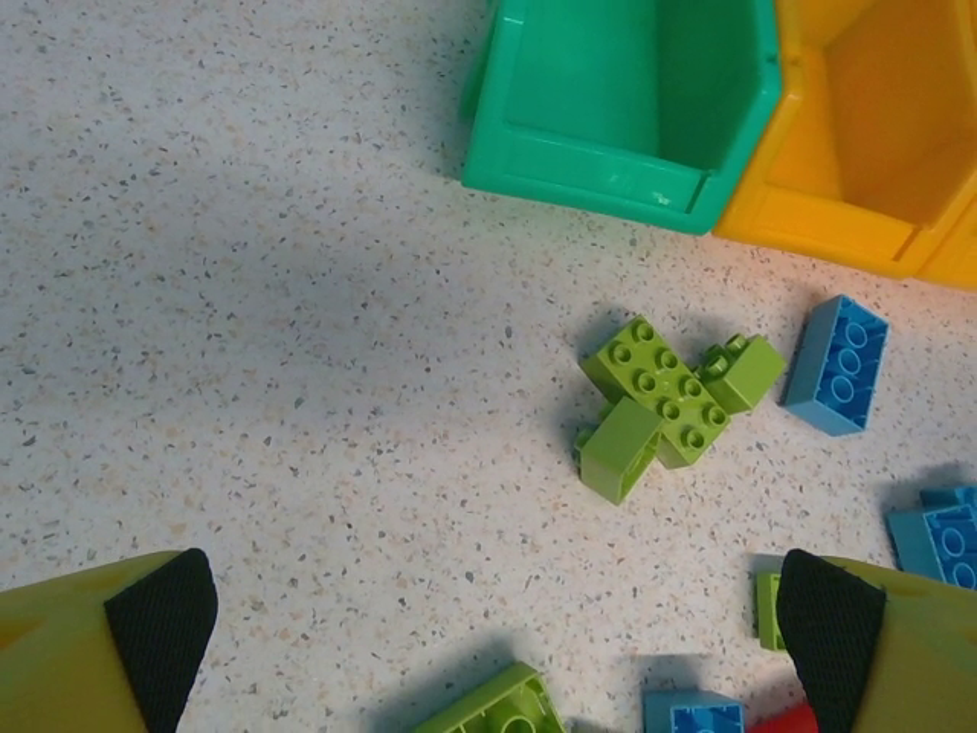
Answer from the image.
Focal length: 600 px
[request] In this shot, which object is closer to the gripper's fingertips, the orange bin located at column 855, row 138 or the green bin located at column 612, row 92?
[reply] the green bin
[request] What should the robot do to move the orange bin located at column 855, row 138 to where the blue brick located at column 837, row 362 is? Give the distances along the camera's left/right, up/down and forward/back. Give it in mm.
[reply] left 47 millimetres, then down 133 millimetres, then back 59 millimetres
